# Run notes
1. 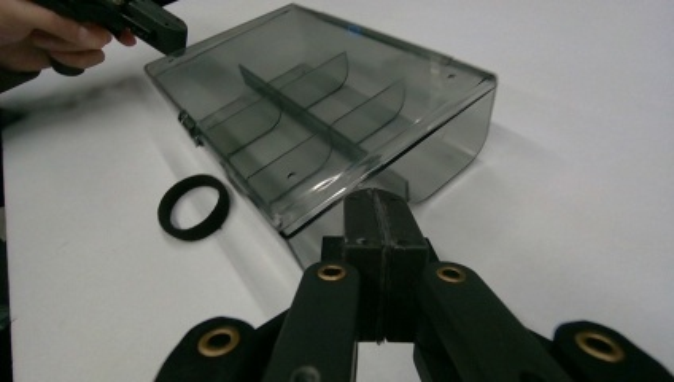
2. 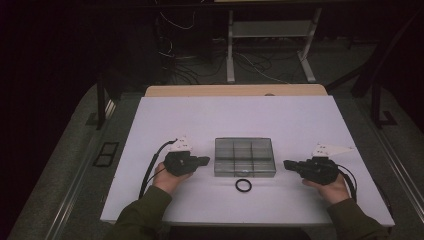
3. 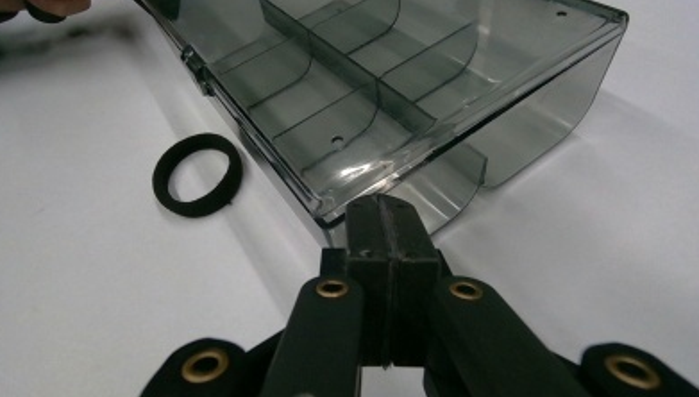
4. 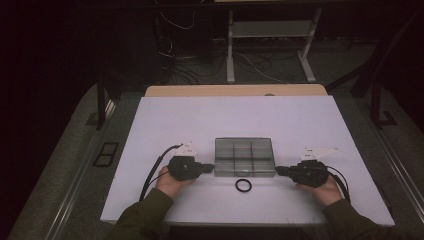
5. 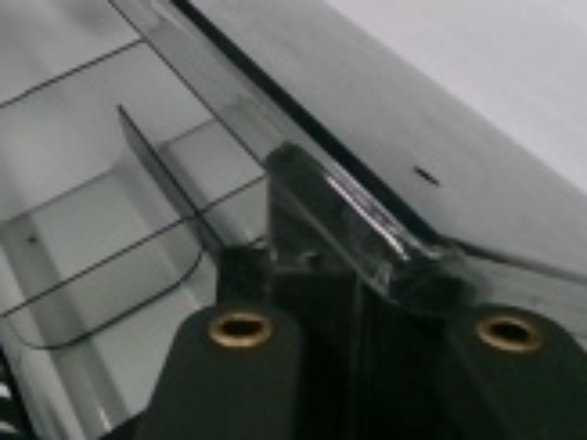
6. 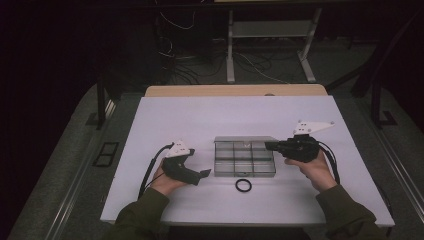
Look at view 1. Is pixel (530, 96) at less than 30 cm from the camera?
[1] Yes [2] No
1
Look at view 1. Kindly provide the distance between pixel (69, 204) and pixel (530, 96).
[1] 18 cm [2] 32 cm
2
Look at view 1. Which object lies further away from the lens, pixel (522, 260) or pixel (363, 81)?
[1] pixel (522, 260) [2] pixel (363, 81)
2
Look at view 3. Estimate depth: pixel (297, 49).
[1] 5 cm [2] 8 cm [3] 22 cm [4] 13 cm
3
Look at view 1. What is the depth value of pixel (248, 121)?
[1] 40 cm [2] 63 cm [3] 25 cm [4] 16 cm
3
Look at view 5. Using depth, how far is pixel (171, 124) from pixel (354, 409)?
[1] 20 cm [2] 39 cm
1
